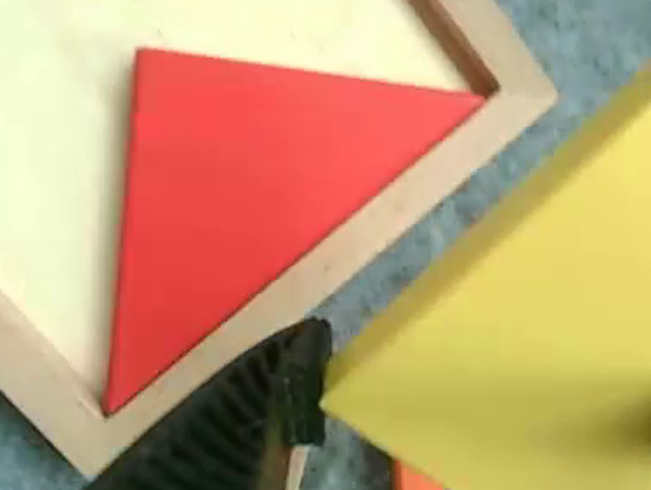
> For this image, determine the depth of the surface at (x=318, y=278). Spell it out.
Sixteen centimetres
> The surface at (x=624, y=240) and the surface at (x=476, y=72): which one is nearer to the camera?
The surface at (x=624, y=240)
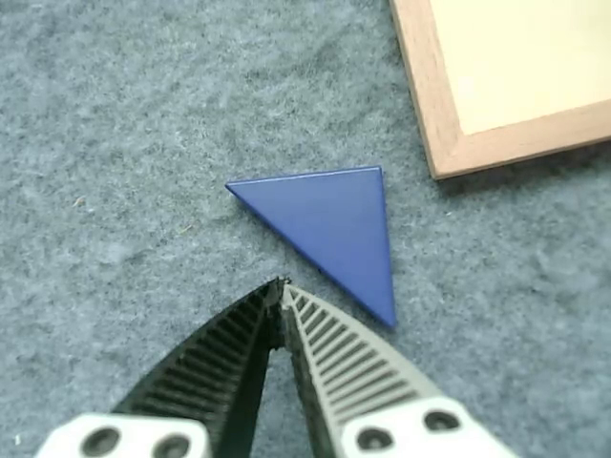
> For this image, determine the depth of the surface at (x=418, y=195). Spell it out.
Thirteen centimetres
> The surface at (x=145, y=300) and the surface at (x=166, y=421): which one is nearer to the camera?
The surface at (x=166, y=421)
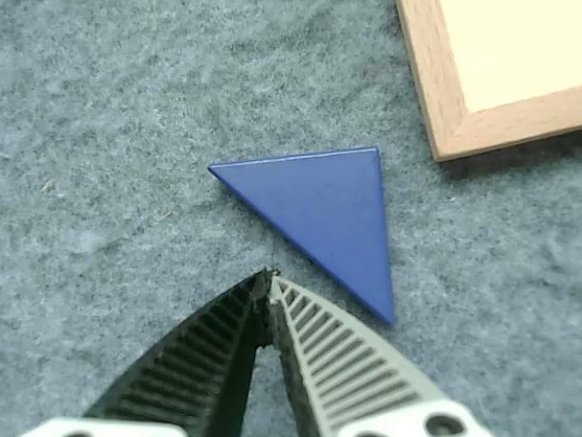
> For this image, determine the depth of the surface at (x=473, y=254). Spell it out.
Twelve centimetres
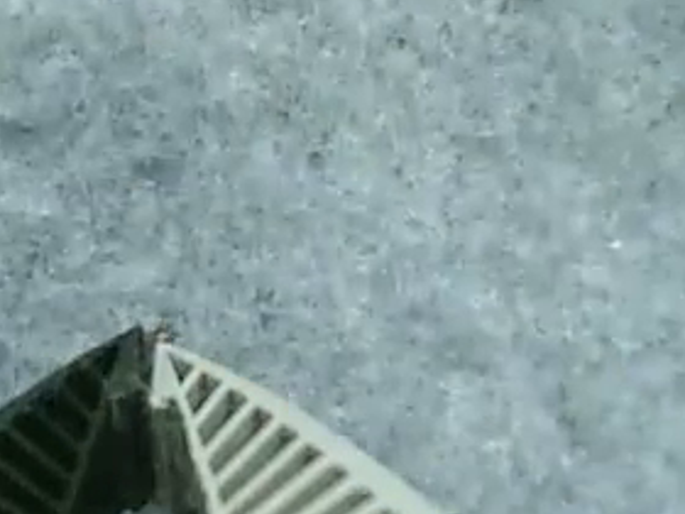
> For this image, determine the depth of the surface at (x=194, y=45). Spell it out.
Thirteen centimetres
